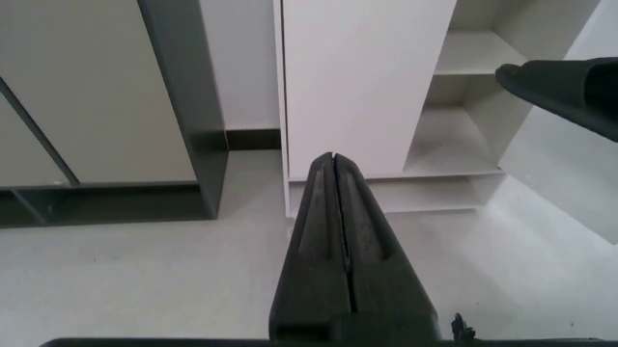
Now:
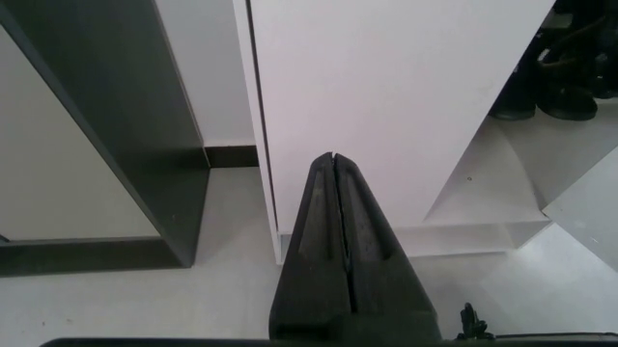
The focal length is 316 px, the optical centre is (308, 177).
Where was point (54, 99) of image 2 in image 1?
[151, 53]
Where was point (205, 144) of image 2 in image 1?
[226, 127]
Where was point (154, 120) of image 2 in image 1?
[198, 92]
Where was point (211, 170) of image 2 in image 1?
[230, 152]
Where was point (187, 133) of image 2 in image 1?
[214, 118]
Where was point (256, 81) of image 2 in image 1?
[281, 42]
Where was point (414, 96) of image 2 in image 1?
[384, 55]
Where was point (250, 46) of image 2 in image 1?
[279, 17]
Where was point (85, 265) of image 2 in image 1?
[129, 218]
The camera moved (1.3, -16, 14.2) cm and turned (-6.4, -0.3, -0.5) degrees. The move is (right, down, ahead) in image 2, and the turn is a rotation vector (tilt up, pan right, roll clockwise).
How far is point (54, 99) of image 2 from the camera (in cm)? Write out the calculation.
Same point in image 1: (151, 53)
Lens distortion: small
Without the rotation = (151, 53) rotated by (6.4, 0.3, 0.5) degrees = (146, 9)
Disparity in x = 146 - 54 = 92 px
Pixels from centre = 146 - 308 = -162 px
Depth = (focal length × move right - pixels from centre × move ahead) / disparity = (316 × 1.3 - (-162) × 14.2) / 92 = (410.8 - (-2300.4)) / 92 = 2711.2 / 92 = 29.5 cm
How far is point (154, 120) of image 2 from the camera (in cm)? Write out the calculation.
Same point in image 1: (198, 92)
Lens distortion: small
Without the rotation = (198, 92) rotated by (6.4, 0.3, 0.5) degrees = (197, 52)
Disparity in y = 52 - 120 = -68 px
Pixels from centre = 52 - 177 = -125 px
Depth = (focal length × move down - pixels from centre × move ahead) / disparity = (316 × (-16) - (-125) × 14.2) / (-68) = (-5056 - (-1775)) / (-68) = -3281 / (-68) = 48.2 cm
